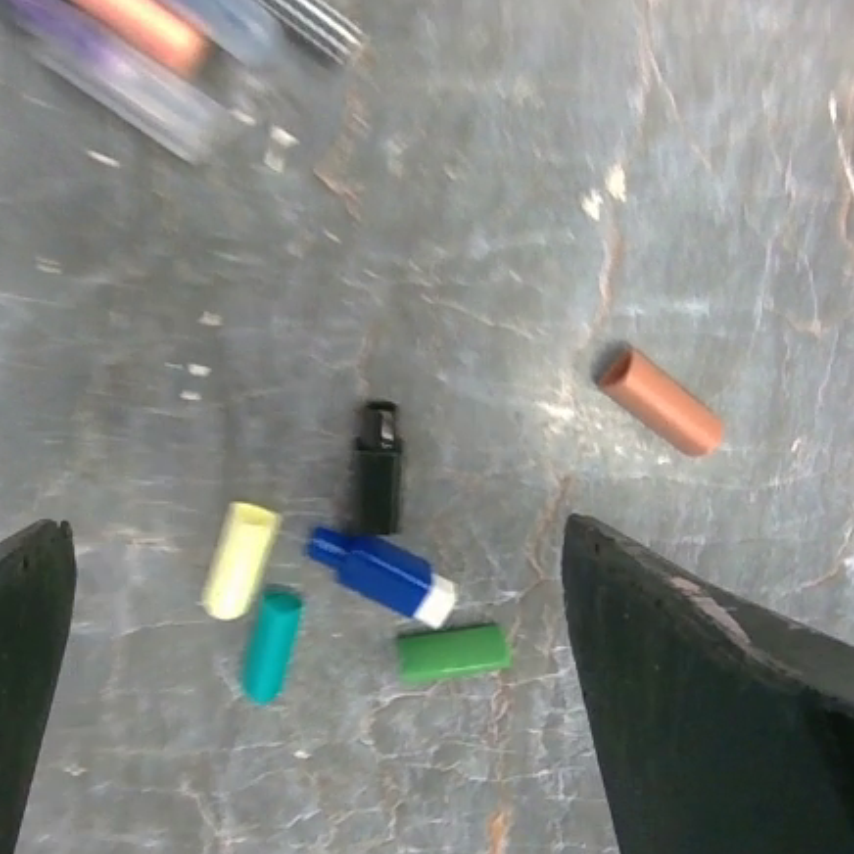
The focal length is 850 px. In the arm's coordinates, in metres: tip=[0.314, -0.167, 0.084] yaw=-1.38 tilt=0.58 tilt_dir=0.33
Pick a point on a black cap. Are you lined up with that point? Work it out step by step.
Black cap: at (379, 447)
Going straight down, the gripper lands at: (344, 415)
Error right in the picture ≈ 0.009 m
Error up in the picture ≈ -0.007 m
Picture right, in the arm's axes = (cos(yaw), sin(yaw)) = (cos(-1.38), sin(-1.38)) = (0.190, -0.982)
Picture up, in the arm's axes = (-sin(yaw), cos(yaw)) = (0.982, 0.190)
Move = error right × picture right + error up × picture up = 0.009 × (0.190, -0.982) + (-0.007) × (0.982, 0.190) = (-0.005, -0.010) m
New position = tip + move = (0.314, -0.167) + (-0.005, -0.010) = (0.309, -0.177) m
Distance to move = √((-0.005)² + (-0.010)²) = 0.011 m
Lined up (within 0.02 m)? 0.011 < 0.02, so yes
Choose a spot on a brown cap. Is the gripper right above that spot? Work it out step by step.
Brown cap: at (633, 382)
Going straight down, the gripper lands at: (344, 415)
Error right in the picture ≈ 0.070 m
Error up in the picture ≈ 0.012 m
Picture right, in the arm's axes = (cos(yaw), sin(yaw)) = (cos(-1.38), sin(-1.38)) = (0.190, -0.982)
Picture up, in the arm's axes = (-sin(yaw), cos(yaw)) = (0.982, 0.190)
Move = error right × picture right + error up × picture up = 0.070 × (0.190, -0.982) + 0.012 × (0.982, 0.190) = (0.025, -0.066) m
New position = tip + move = (0.314, -0.167) + (0.025, -0.066) = (0.339, -0.233) m
Distance to move = √(0.025² + (-0.066)²) = 0.071 m
Lined up (within 0.02 m)? 0.071 ≥ 0.02, so no
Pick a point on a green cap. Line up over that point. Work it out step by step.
Green cap: at (449, 653)
Going straight down, the gripper lands at: (344, 415)
Error right in the picture ≈ 0.029 m
Error up in the picture ≈ -0.065 m
Picture right, in the arm's axes = (cos(yaw), sin(yaw)) = (cos(-1.38), sin(-1.38)) = (0.190, -0.982)
Picture up, in the arm's axes = (-sin(yaw), cos(yaw)) = (0.982, 0.190)
Move = error right × picture right + error up × picture up = 0.029 × (0.190, -0.982) + (-0.065) × (0.982, 0.190) = (-0.058, -0.041) m
New position = tip + move = (0.314, -0.167) + (-0.058, -0.041) = (0.256, -0.208) m
Distance to move = √((-0.058)² + (-0.041)²) = 0.071 m
Lined up to begin with (within 0.02 m)? 0.071 ≥ 0.02, so no
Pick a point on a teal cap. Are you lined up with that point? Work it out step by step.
Teal cap: at (281, 604)
Going straight down, the gripper lands at: (344, 415)
Error right in the picture ≈ -0.017 m
Error up in the picture ≈ -0.053 m
Picture right, in the arm's axes = (cos(yaw), sin(yaw)) = (cos(-1.38), sin(-1.38)) = (0.190, -0.982)
Picture up, in the arm's axes = (-sin(yaw), cos(yaw)) = (0.982, 0.190)
Move = error right × picture right + error up × picture up = -0.017 × (0.190, -0.982) + (-0.053) × (0.982, 0.190) = (-0.055, 0.007) m
New position = tip + move = (0.314, -0.167) + (-0.055, 0.007) = (0.259, -0.160) m
Distance to move = √((-0.055)² + 0.007²) = 0.055 m
Lined up (within 0.02 m)? 0.055 ≥ 0.02, so no
